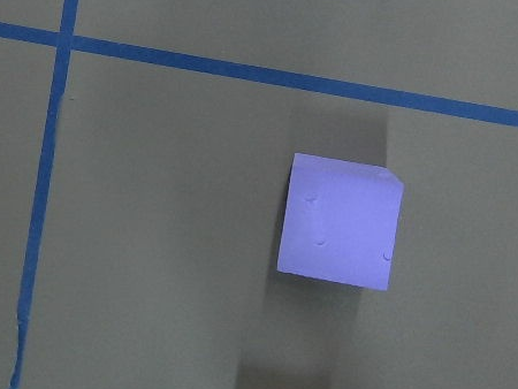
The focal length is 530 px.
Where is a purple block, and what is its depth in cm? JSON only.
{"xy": [342, 213], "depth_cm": 29.1}
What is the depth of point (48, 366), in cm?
37.7
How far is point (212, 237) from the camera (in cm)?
36.0
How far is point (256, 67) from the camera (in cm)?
35.1
